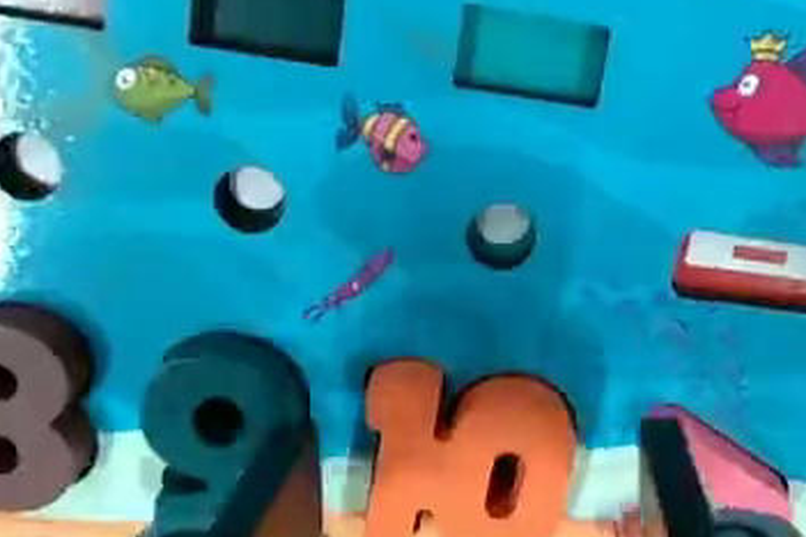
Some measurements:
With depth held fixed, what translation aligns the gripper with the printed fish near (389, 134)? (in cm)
The sideways and vertical offset from the gripper's axis to the printed fish near (389, 134) is 1.7 centimetres to the left and 5.5 centimetres up.
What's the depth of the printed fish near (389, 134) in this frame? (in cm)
The printed fish near (389, 134) sits 16.0 centimetres from the camera.
